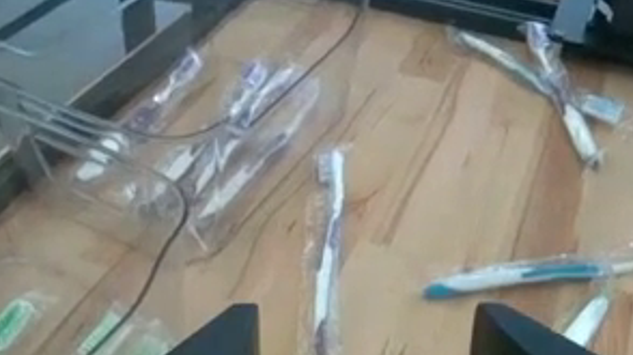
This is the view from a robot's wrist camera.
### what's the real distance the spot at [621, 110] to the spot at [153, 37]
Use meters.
around 0.410 meters

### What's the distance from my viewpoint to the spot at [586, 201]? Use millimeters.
around 504 millimeters

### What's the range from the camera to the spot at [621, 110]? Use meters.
around 0.599 meters

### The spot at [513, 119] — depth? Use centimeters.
around 58.2 centimeters

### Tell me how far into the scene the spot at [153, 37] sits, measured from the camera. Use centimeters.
around 61.9 centimeters

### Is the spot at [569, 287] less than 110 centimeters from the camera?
yep

